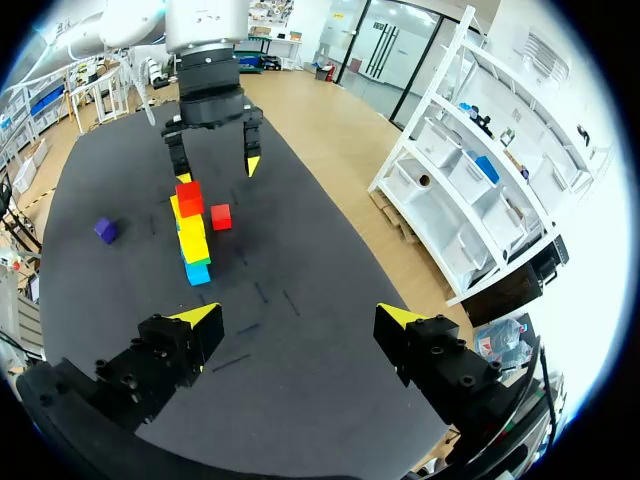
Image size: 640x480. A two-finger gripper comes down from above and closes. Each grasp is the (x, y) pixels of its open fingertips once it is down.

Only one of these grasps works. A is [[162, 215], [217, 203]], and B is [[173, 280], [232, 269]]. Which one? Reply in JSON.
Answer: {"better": "A", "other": "misses"}

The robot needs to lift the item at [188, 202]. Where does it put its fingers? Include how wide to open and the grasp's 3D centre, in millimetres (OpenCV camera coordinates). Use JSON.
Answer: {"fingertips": [[169, 226], [213, 216]], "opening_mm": 59, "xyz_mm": [-140, -14, 231]}

